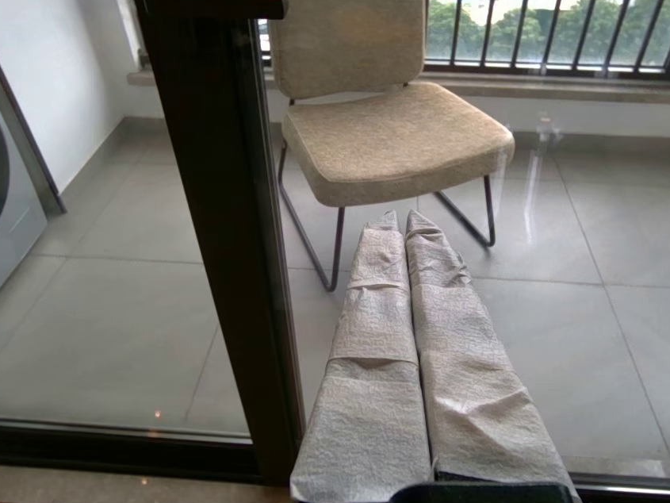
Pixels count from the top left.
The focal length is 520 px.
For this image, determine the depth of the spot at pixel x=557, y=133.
Maybe 206.7 cm.

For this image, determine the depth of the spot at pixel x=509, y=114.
Maybe 204.1 cm.

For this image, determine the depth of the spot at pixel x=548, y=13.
Maybe 201.0 cm.

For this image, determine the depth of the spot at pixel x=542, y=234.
Maybe 167.6 cm.

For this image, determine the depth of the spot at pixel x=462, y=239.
Maybe 166.7 cm.

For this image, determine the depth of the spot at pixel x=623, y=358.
Maybe 132.9 cm.

